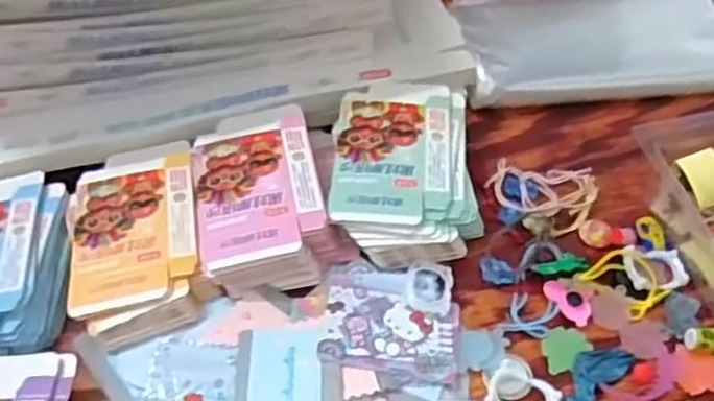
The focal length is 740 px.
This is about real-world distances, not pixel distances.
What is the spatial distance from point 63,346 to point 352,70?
30.1cm

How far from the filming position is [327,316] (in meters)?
0.479

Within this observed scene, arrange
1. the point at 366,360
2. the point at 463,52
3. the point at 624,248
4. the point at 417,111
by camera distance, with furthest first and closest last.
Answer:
the point at 463,52
the point at 417,111
the point at 624,248
the point at 366,360

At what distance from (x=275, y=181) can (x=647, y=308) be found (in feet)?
0.878

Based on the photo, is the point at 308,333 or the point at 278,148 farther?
the point at 278,148

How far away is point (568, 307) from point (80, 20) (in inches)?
15.43

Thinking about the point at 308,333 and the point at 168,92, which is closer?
the point at 308,333

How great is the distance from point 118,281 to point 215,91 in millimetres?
179

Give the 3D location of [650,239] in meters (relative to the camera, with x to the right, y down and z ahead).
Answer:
(0.210, 0.028, 0.527)

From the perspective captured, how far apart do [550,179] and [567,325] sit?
0.127 m

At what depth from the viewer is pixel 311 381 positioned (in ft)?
1.468

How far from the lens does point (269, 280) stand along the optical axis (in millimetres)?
502

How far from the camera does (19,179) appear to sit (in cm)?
54.9

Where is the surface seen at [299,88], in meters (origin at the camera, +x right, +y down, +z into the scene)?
(-0.046, -0.089, 0.588)

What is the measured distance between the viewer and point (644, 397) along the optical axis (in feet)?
1.491

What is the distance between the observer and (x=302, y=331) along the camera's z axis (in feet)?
1.543

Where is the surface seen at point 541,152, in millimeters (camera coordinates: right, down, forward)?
(148, -38, 592)

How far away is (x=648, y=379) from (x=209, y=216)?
305 millimetres

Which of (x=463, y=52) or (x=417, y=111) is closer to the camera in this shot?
(x=417, y=111)

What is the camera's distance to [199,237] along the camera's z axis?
500 mm

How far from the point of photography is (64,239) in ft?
1.693

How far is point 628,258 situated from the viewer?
1.663ft

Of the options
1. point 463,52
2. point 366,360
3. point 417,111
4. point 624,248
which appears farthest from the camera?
point 463,52
